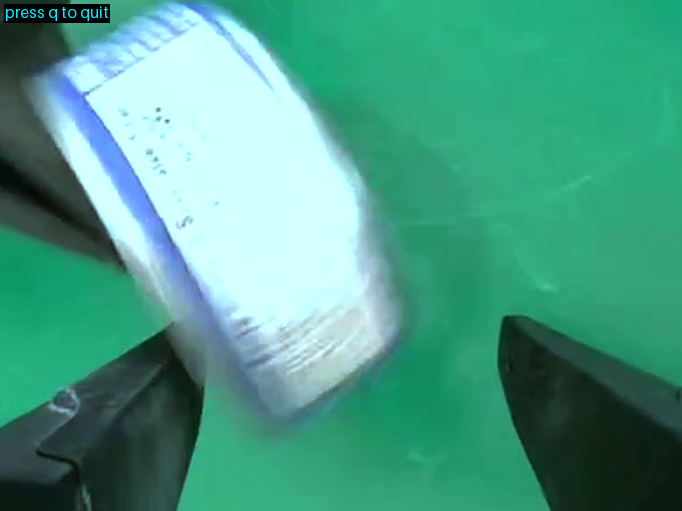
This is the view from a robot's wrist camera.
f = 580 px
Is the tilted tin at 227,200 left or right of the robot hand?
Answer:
left
